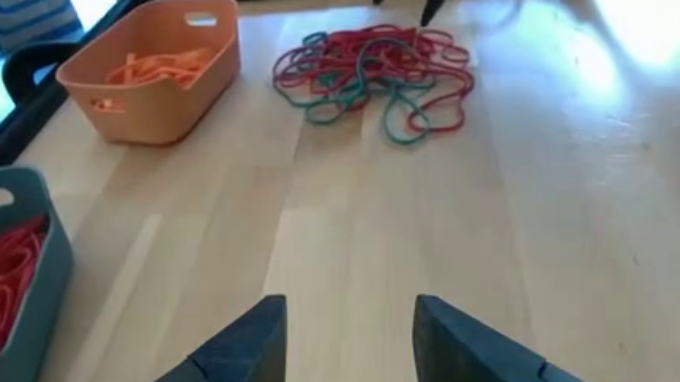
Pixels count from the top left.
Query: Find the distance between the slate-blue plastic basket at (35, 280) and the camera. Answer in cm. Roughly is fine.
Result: roughly 25 centimeters
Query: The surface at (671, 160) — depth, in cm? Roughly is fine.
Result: roughly 33 centimeters
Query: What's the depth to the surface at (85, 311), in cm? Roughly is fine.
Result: roughly 28 centimeters
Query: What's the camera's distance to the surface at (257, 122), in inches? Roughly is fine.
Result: roughly 16 inches
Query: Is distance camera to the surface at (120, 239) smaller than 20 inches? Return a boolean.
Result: true
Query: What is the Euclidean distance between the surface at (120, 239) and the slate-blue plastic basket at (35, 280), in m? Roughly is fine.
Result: roughly 0.07 meters
